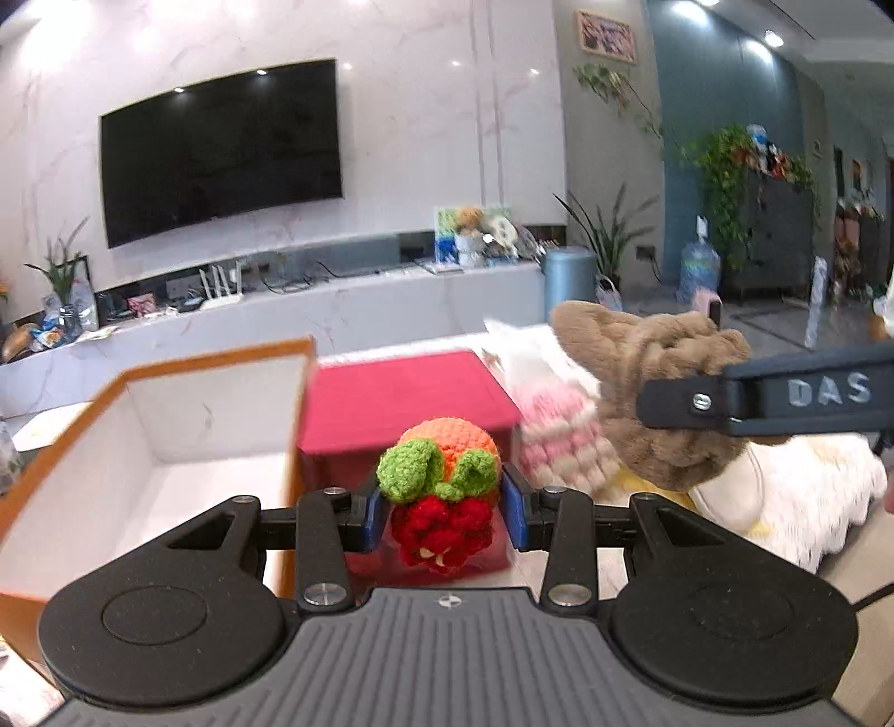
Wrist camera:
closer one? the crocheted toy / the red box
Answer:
crocheted toy
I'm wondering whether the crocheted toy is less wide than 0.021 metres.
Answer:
Nope
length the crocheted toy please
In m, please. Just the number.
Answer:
0.048
